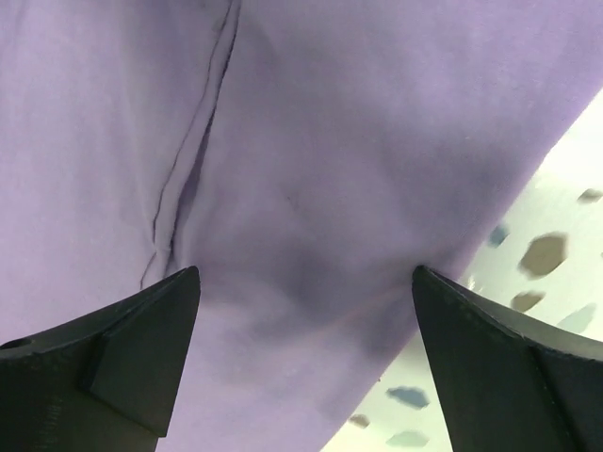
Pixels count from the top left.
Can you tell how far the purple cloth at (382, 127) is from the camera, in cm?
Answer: From the viewpoint of this photo, the purple cloth at (382, 127) is 13.2 cm away.
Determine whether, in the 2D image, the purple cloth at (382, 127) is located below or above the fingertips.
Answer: The purple cloth at (382, 127) appears above the fingertips in the 2D image.
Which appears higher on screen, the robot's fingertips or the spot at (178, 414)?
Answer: In the photo, the robot's fingertips appear higher than the spot at (178, 414).
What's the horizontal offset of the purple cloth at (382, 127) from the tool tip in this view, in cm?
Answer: Lining my fingers up with the purple cloth at (382, 127) takes a sideways move of 2.7 cm right.
